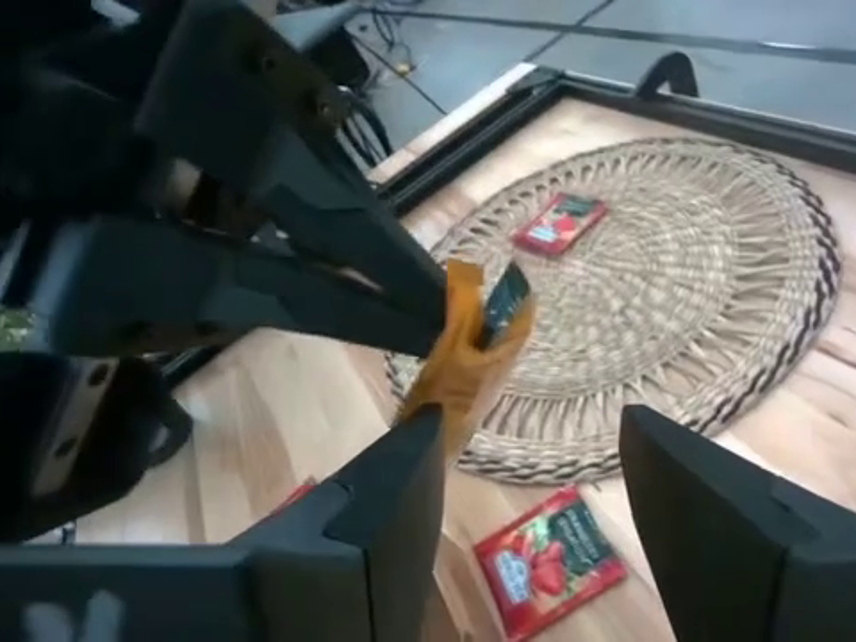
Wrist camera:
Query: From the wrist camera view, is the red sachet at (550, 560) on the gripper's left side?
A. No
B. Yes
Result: A
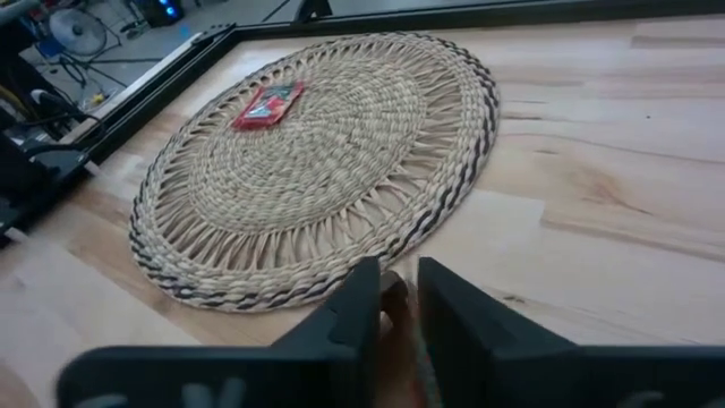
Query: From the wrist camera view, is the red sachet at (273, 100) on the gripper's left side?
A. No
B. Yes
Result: B
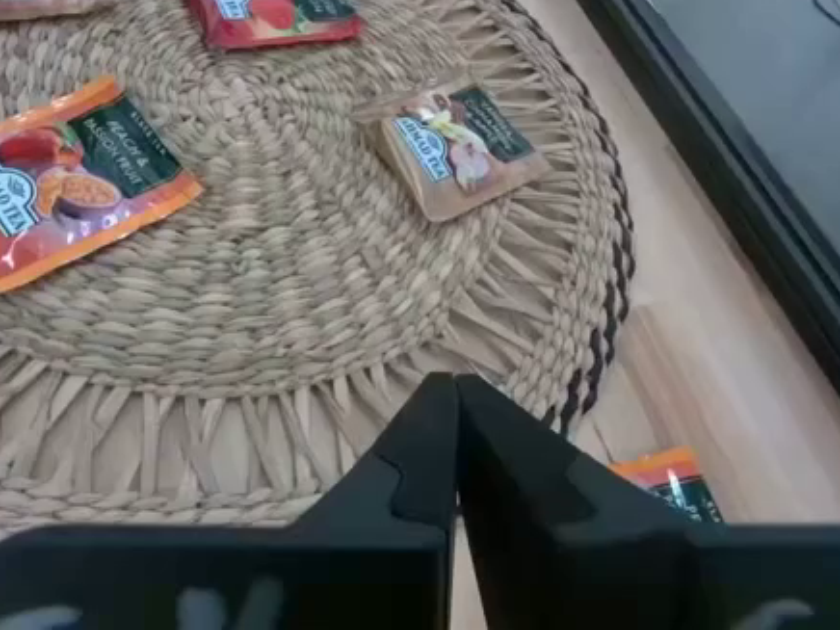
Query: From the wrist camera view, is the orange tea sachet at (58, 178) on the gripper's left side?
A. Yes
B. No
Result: A
